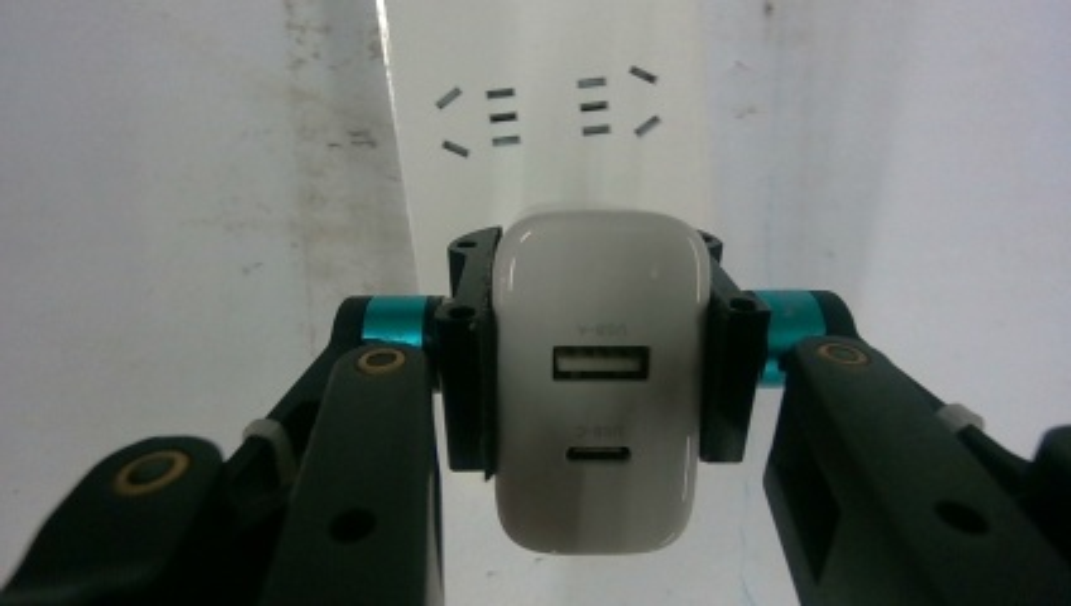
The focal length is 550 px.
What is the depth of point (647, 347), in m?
0.093
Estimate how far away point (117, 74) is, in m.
0.175
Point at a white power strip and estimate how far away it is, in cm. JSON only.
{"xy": [549, 92], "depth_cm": 14.9}
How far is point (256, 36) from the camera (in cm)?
17.3
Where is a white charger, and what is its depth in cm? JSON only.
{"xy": [599, 291], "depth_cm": 9.2}
